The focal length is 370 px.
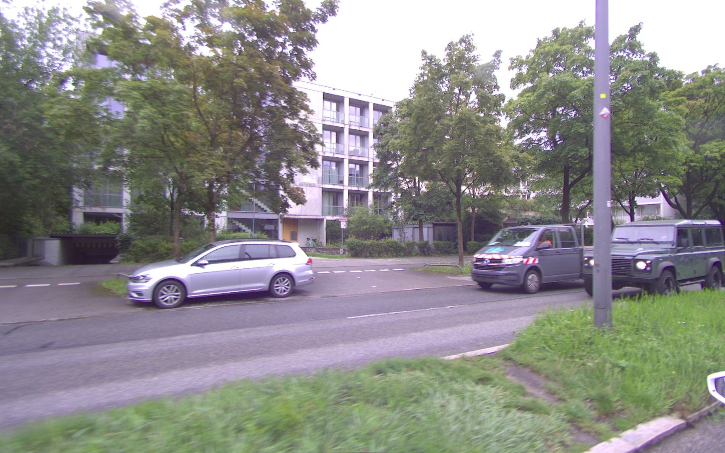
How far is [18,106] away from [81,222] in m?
16.0

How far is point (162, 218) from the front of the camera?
24983mm

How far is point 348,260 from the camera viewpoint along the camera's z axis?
1836cm

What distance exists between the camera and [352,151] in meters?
39.1

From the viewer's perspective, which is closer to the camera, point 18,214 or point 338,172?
point 18,214

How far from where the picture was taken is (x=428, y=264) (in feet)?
55.6

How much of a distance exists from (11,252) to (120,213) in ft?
44.0

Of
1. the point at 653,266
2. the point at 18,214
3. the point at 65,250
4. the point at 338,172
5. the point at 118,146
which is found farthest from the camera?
the point at 338,172

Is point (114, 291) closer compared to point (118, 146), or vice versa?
point (114, 291)

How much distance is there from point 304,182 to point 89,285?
2668cm

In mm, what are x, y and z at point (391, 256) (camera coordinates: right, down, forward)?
(1500, 1491, 21378)

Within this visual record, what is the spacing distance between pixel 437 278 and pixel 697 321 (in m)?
9.06

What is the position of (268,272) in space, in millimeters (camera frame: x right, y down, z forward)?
(-2488, 1075, 9532)

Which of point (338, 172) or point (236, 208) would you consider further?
point (338, 172)

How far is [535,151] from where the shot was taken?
19217 mm

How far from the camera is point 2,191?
49.2 ft

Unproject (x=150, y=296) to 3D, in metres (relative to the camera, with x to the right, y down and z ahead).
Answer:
(-4.98, 1.51, 8.60)

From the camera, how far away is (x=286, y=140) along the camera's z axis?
438 inches

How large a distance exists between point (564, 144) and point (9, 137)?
73.2 feet

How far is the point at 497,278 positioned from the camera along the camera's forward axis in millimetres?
11881

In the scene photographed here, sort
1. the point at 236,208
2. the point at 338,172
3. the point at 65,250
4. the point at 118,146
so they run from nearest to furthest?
the point at 118,146 < the point at 65,250 < the point at 236,208 < the point at 338,172

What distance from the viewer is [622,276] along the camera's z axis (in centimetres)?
988

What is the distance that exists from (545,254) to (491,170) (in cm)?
467
